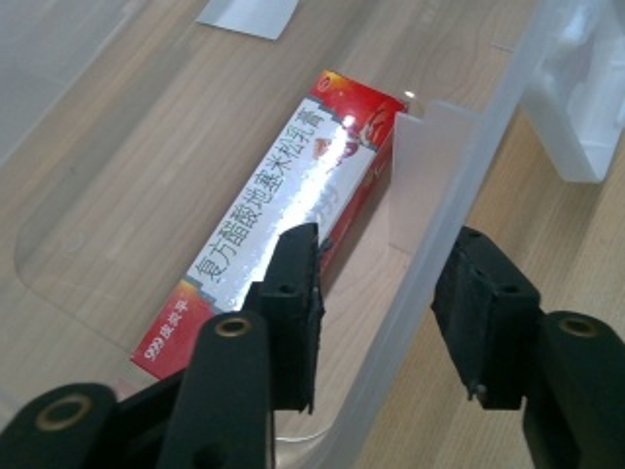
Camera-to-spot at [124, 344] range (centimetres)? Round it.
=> ~18 cm.
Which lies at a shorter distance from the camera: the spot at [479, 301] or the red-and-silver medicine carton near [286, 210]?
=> The spot at [479, 301].
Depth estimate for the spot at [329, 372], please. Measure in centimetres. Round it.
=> ~16 cm.
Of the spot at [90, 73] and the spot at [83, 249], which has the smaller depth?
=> The spot at [83, 249].
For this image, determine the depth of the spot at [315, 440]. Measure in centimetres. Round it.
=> ~15 cm.
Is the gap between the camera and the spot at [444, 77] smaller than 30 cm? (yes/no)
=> Yes.
